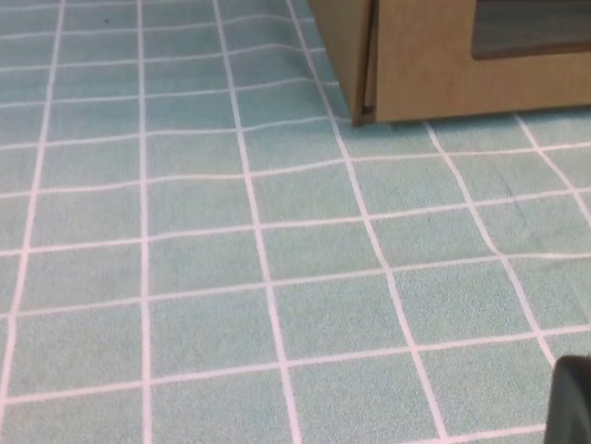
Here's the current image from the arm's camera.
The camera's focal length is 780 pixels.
**Between the spot at pixel column 520, row 107 and the spot at pixel column 142, row 288, which is nearer the lens?**
The spot at pixel column 142, row 288.

**Report the point-to-point distance between the spot at pixel column 490, row 172 and the spot at pixel column 520, row 107. A rough figure will do.**
I'd say 47 mm.

**How far does the camera sit from the spot at pixel column 581, row 173? A rough figure will do.**
Estimated at 365 mm.

**what is distance of the spot at pixel column 317, row 373 to the camera
A rough figure will do.**
274 mm.

**What is the distance between the camera and the spot at pixel column 490, row 172? A rough figure will do.**
Depth: 365 mm.

**Along the viewing direction, how far away is the spot at pixel column 252, row 384? A rough figure will do.**
Looks like 270 mm.

**how far away is the spot at pixel column 166, row 304 from the camera in this shot
A rough figure will do.**
That's 299 mm.

